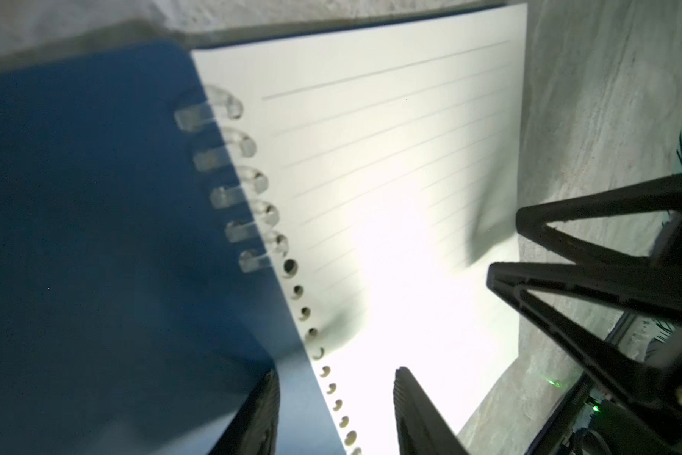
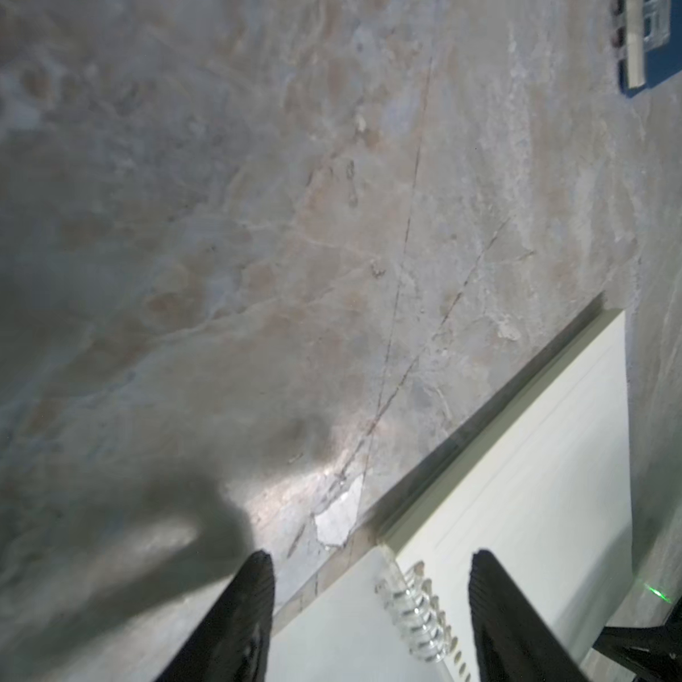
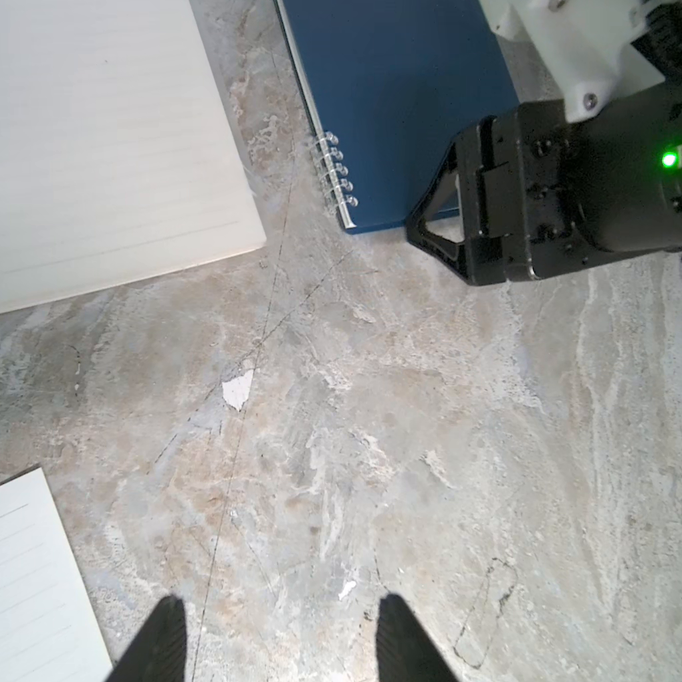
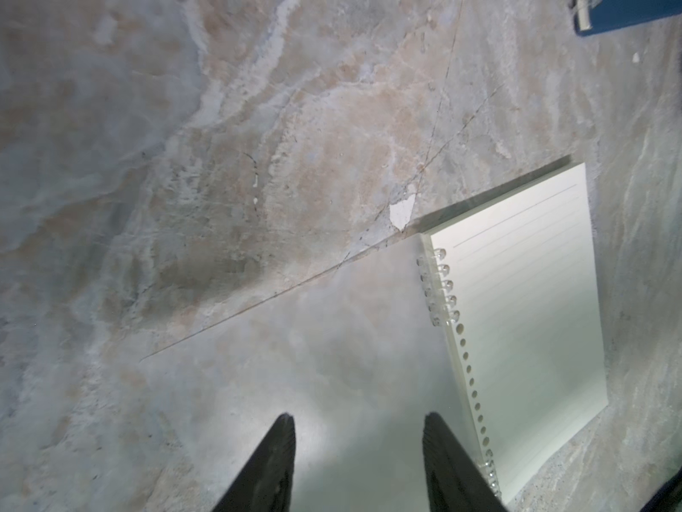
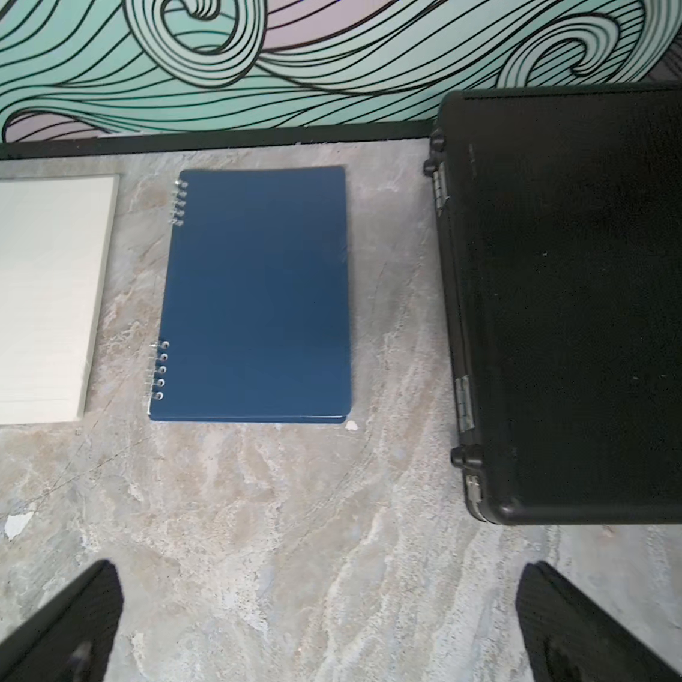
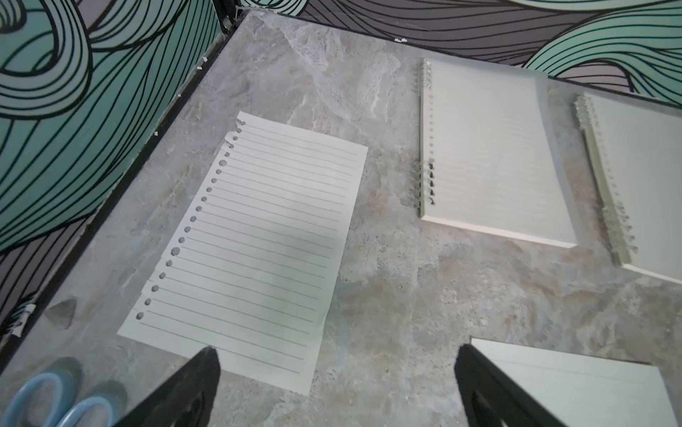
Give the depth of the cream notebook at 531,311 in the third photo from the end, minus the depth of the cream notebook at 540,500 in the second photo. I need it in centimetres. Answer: 3 centimeters
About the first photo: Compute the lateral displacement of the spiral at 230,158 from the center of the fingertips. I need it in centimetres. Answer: 3 centimeters left
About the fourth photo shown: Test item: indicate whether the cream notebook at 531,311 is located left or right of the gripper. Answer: Right
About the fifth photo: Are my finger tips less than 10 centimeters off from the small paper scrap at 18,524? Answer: No
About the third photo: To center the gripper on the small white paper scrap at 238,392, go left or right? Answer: Left
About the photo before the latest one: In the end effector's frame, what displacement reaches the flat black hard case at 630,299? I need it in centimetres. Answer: 20 centimeters right, then 0 centimeters up, then 19 centimeters forward
